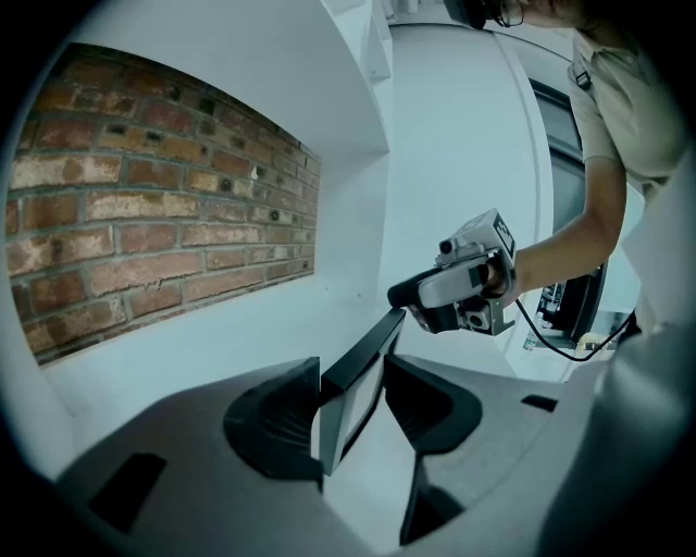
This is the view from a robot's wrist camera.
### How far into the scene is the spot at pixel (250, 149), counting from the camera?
330 millimetres

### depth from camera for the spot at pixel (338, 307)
532 millimetres

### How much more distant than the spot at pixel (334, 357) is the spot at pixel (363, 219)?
220 millimetres

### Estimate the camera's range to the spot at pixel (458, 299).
142 millimetres

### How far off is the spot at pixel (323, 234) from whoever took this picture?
566 millimetres

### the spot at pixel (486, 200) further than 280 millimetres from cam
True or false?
true

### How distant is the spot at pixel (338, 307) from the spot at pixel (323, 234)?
259 millimetres

